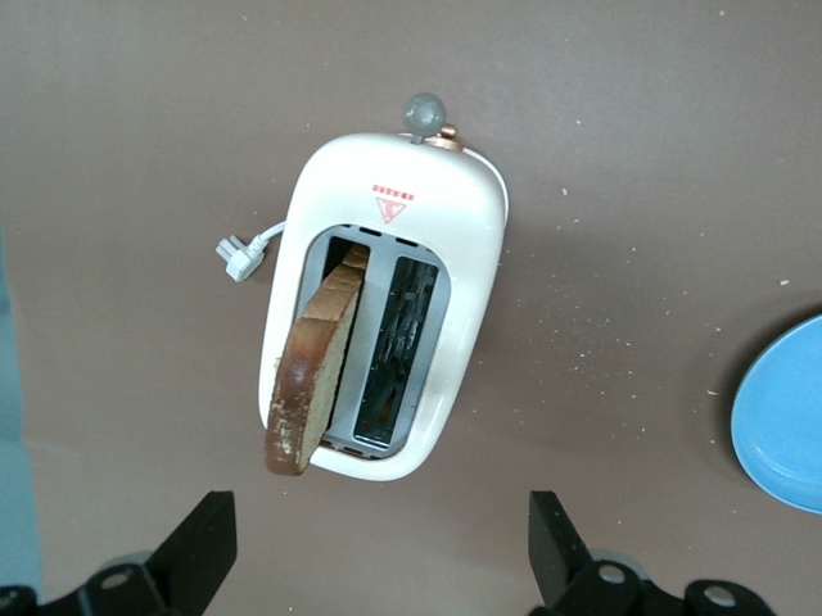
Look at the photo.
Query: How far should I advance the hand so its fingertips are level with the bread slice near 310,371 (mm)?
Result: 78 millimetres in the pointing direction.
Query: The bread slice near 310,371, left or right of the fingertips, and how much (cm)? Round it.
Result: That's 4 centimetres to the left.
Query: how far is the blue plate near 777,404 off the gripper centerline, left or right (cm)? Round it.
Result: 33 centimetres to the right, roughly.
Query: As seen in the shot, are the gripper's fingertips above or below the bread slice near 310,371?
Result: The gripper's fingertips appear below the bread slice near 310,371 in the shot.
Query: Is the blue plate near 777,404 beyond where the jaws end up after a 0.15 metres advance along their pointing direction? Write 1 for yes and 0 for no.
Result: 1
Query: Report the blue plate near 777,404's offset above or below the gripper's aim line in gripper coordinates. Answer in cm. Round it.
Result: It's 4 centimetres down.
